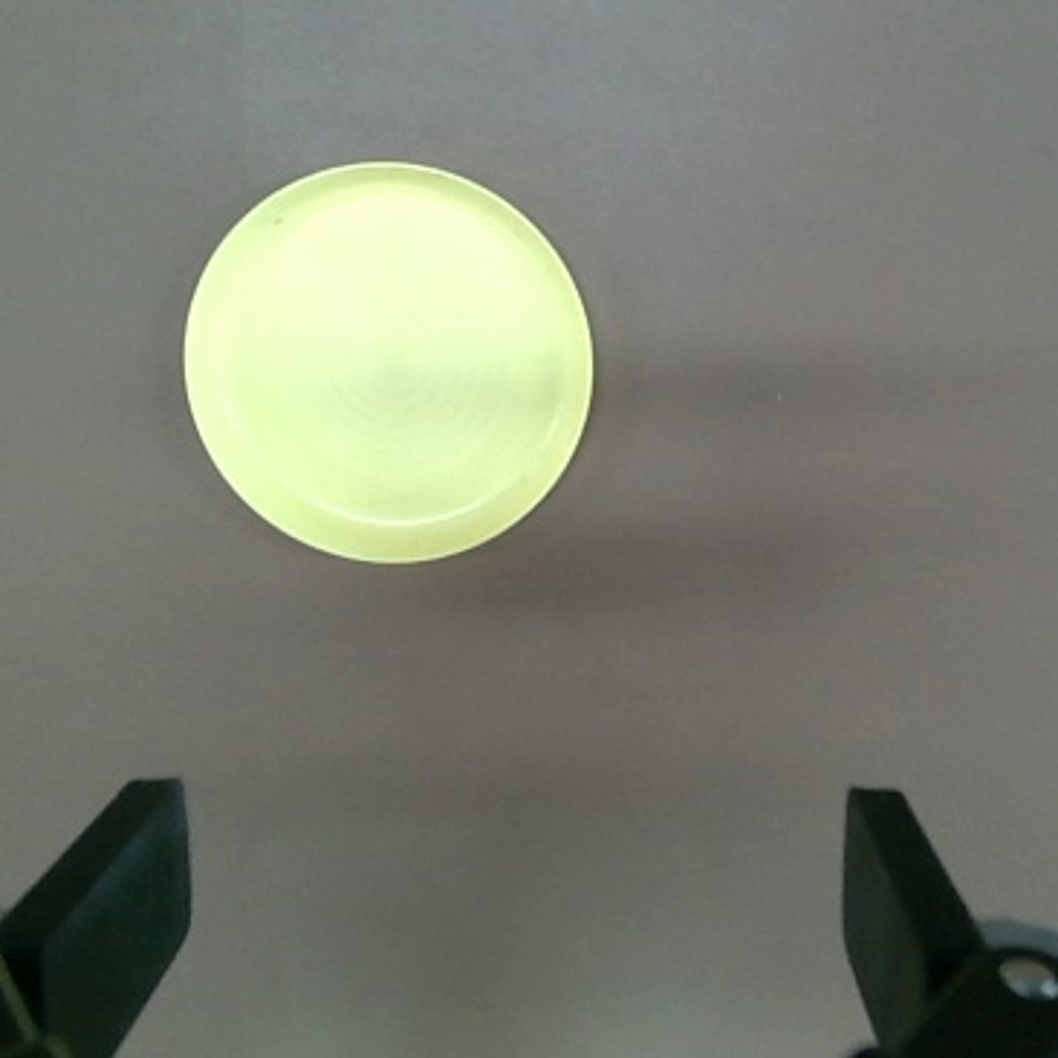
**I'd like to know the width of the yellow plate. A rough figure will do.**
Just about 19 cm.

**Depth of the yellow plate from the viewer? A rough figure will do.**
About 53 cm.

